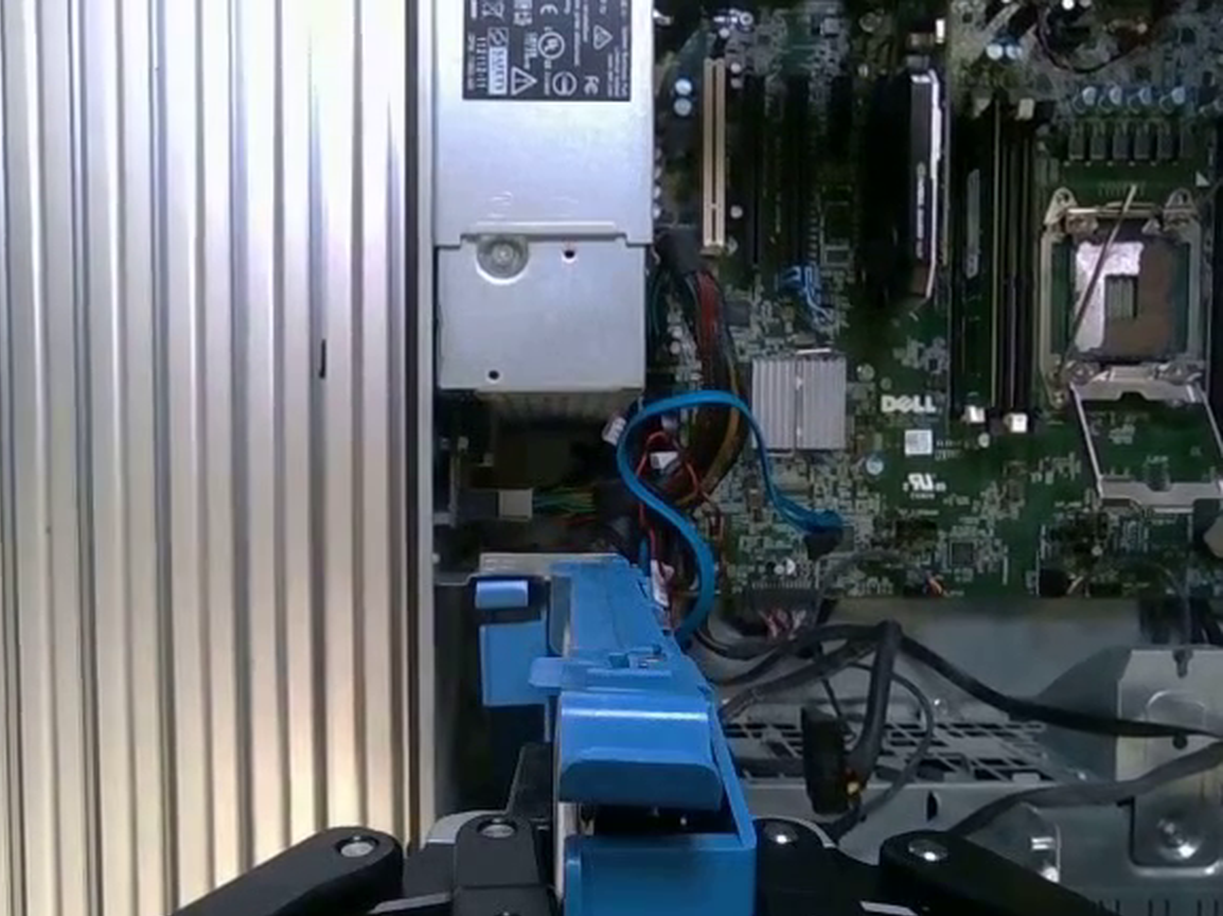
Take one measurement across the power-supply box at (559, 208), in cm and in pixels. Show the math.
Physical size ≈ 6.4 cm
Opposite edges: (435, 208), (651, 208)
Apparent size = 651 - 435 = 216 px
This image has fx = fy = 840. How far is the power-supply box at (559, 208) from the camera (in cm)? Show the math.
Distance = focal length * physical size / apparent size = 840 * 6.4 / 216 = 24.9 cm
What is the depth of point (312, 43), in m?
0.407
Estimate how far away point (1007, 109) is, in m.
0.375
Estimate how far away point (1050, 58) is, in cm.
37.6
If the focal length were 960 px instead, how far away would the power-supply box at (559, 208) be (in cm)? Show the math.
Distance = focal length * physical size / apparent size = 960 * 6.4 / 216 = 28.4 cm
